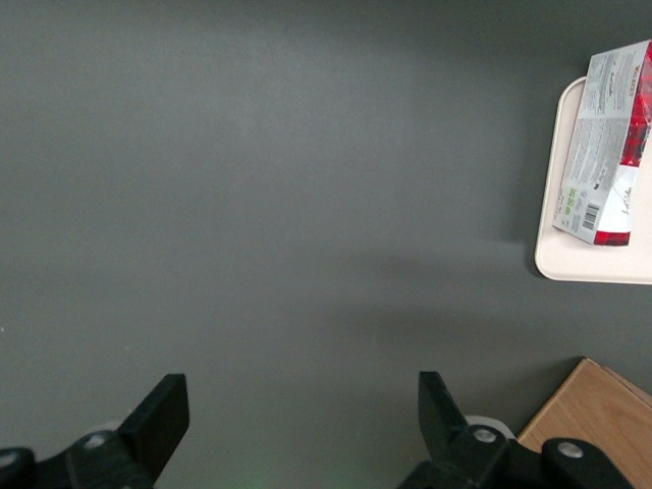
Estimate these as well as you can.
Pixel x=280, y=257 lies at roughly 570mm from the camera.
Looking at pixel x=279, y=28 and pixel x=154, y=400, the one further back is pixel x=279, y=28.
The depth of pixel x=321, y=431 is 633mm.
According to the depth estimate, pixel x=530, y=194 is 531mm from the camera.
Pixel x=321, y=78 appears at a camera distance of 511mm.
